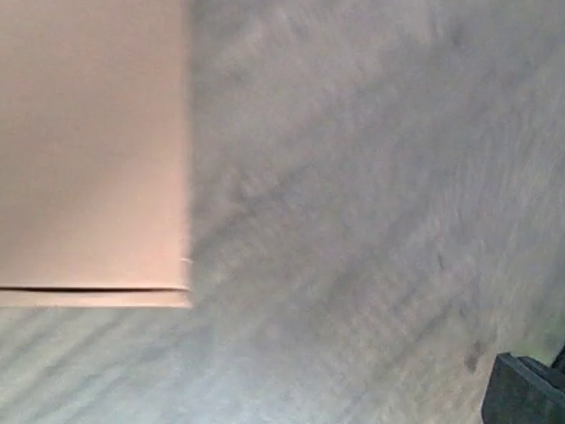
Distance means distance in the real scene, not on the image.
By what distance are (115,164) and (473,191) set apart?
24.4 centimetres

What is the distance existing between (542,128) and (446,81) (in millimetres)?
87

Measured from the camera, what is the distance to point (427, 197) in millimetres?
356

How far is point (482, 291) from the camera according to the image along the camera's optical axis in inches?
14.23

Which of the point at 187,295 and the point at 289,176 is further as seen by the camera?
the point at 289,176

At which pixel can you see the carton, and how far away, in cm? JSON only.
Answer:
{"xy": [68, 97], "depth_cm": 21.2}

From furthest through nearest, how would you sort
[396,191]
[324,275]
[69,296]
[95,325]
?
[396,191], [324,275], [95,325], [69,296]

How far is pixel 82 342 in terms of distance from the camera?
248 mm

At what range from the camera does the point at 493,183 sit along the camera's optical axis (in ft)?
1.260

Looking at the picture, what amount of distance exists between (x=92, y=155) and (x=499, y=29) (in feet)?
1.076

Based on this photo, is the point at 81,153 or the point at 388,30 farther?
the point at 388,30

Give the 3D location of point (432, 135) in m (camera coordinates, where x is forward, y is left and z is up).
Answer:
(0.368, -0.094, 0.049)

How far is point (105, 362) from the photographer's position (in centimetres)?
25.1

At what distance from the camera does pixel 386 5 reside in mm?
374

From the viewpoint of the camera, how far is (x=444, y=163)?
36.8 cm

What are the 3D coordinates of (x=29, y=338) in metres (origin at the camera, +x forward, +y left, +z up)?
(0.238, 0.110, -0.055)

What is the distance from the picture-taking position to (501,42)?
1.367 ft

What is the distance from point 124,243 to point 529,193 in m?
0.293
